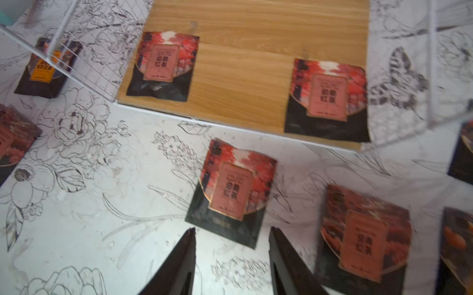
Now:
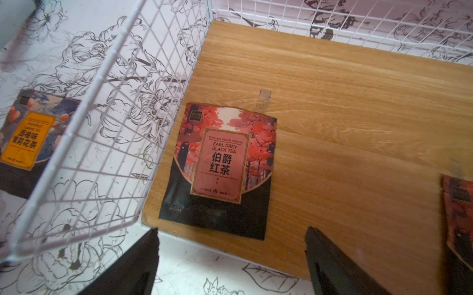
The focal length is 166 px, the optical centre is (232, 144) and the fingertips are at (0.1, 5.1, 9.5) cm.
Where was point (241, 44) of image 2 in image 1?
out of view
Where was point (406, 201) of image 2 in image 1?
[271, 74]
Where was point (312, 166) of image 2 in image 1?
[218, 61]
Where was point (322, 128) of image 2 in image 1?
[227, 39]
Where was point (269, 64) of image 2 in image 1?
[197, 5]
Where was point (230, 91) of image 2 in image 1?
[172, 23]
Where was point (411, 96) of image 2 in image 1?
[285, 16]
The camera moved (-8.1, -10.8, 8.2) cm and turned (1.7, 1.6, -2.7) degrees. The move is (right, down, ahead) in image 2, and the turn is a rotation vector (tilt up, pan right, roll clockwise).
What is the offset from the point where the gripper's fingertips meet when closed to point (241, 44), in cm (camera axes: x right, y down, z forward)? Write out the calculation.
Same point in image 1: out of view, so can't triangulate
Depth ≈ 16.4 cm
Right of the camera ≈ 0.9 cm
Down from the camera ≈ -9.2 cm
From the fingertips = (right, down, depth) - fingertips = (0.9, -9.2, 16.4) - (0.1, 5.1, 9.5) = (0.8, -14.3, 6.9) cm
If I closed now, would that point be between the fingertips? no
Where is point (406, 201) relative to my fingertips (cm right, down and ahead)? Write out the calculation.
Same point in image 1: (271, 74)
Lens distortion: small
Corrected for the turn = (271, 74) rotated by (-1.7, -1.6, 2.7) degrees = (269, 82)
Shift in x = 269 - 406 = -137 px
Pixels from centre = 269 - 232 = 37 px
Depth = (focal length · move right - pixels from centre · move ahead) / shift = (166 · (-8.1) - 37 · 8.2) / (-137) = (-1344.6 - 303.4) / (-137) = -1648 / (-137) = 12.0 cm
Right of the camera ≈ 12.6 cm
Down from the camera ≈ 3.8 cm
From the fingertips = (right, down, depth) - fingertips = (12.6, 3.8, 12.0) - (0.1, 5.1, 9.5) = (12.5, -1.3, 2.5) cm
If I closed now, would that point be between the fingertips? no
